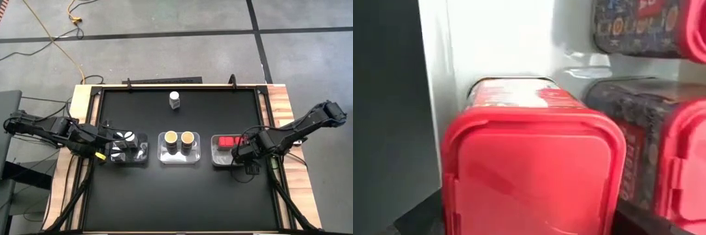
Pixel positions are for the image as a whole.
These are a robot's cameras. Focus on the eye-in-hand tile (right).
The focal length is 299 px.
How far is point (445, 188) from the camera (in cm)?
7.9
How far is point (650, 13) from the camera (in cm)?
9.9
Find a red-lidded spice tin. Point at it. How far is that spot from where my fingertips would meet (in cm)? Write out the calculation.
Where the fingertips would meet: at (522, 201), depth ≈ 10.9 cm
Red-lidded spice tin: at (531, 210), depth ≈ 7.9 cm
Ahead = object depth − fingertip depth = 7.9 − 10.9 = -3.0 cm
Right of the fingertips ≈ -0.1 cm
Down from the fingertips ≈ -0.2 cm
Total distance = √(ahead² + right² + down²) = √((-3.0)² + (-0.1)² + (-0.2)²) = 3.0 cm
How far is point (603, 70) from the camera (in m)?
0.156
